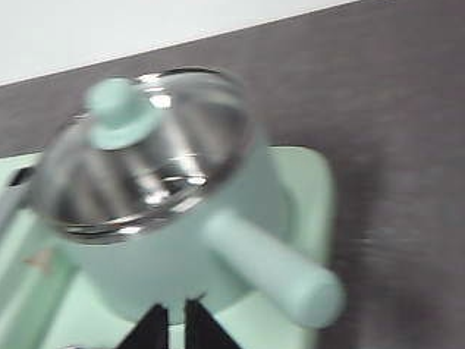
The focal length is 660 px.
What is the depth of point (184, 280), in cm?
38.9
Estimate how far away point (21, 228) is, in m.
0.47
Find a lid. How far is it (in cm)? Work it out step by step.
Location: (163, 138)
Opposite edges: (31, 191), (246, 109)
Apparent size = sqrt((246 - 31)^2 + (191 - 109)^2) = 230 px
Real size ≈ 14.4 cm
Depth = focal length * real size / apparent size = 660 * 14.4 / 230 = 41.3 cm
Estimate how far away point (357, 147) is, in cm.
56.1
